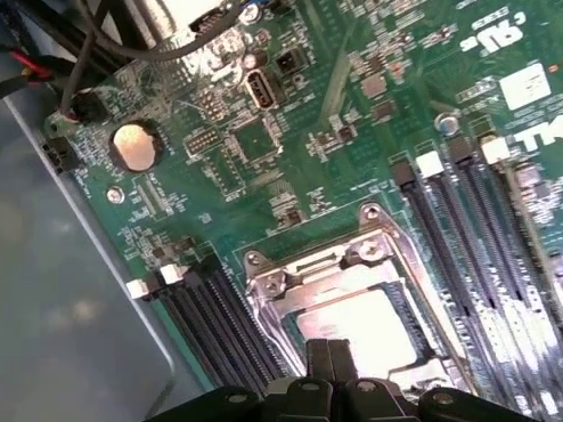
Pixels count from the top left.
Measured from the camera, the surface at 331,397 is 10.2 cm away.
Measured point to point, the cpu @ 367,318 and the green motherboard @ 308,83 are 9.8 cm apart.
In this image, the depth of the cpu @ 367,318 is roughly 18.6 cm.
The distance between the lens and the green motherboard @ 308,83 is 16.8 cm.
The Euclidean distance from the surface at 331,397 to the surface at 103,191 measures 15.1 cm.
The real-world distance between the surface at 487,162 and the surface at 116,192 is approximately 15.5 cm.
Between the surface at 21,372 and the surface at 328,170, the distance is 13.4 cm.
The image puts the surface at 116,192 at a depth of 20.5 cm.
